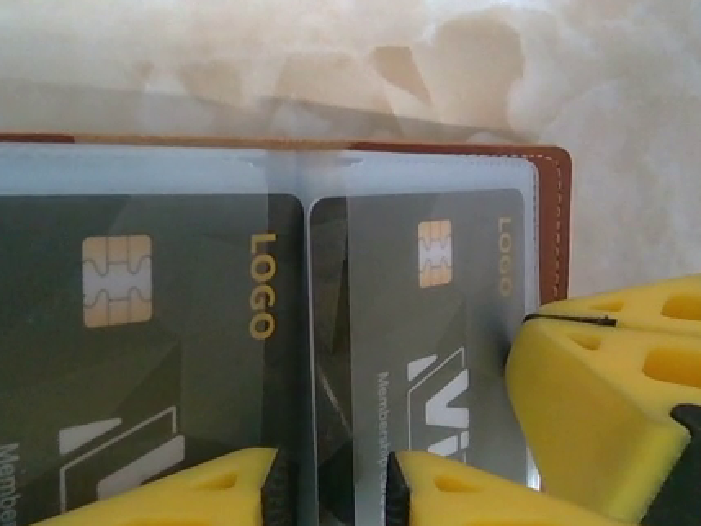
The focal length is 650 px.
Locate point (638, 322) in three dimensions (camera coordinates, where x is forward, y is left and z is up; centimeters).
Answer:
(11.1, -4.9, -1.0)

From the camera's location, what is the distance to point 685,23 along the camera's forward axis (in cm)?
17.0

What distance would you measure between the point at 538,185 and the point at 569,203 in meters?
0.012

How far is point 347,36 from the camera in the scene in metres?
0.110

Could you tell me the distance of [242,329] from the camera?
0.088 m

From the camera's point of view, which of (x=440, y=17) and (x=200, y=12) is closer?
(x=200, y=12)

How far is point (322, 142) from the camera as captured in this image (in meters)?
0.108

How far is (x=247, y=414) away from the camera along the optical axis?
0.089m

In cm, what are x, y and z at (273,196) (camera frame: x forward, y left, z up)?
(8.8, 1.1, 0.9)

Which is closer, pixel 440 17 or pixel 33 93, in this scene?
pixel 33 93

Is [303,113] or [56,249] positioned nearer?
[56,249]

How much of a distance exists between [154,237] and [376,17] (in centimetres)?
6.0

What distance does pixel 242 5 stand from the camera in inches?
3.86

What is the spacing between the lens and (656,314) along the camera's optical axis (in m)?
0.113

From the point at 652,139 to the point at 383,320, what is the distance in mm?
107

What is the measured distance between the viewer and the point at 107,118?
88mm

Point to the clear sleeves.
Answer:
(324,175)
